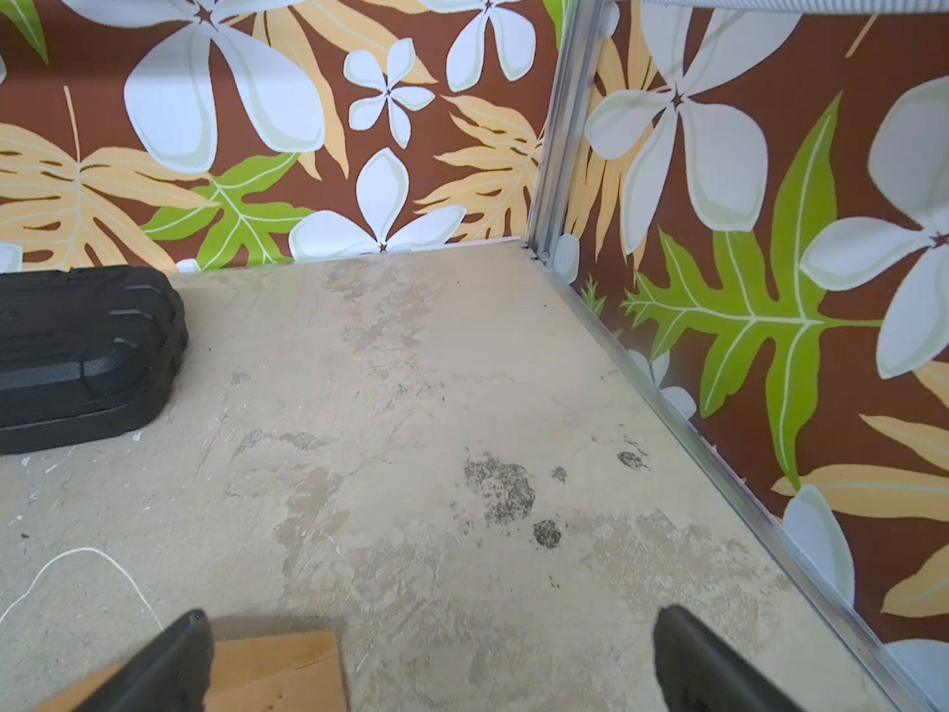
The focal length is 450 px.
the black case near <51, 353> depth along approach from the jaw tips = 214 millimeters
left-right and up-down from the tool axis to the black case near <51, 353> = left by 261 millimeters; down by 33 millimeters
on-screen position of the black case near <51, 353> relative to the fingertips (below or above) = above
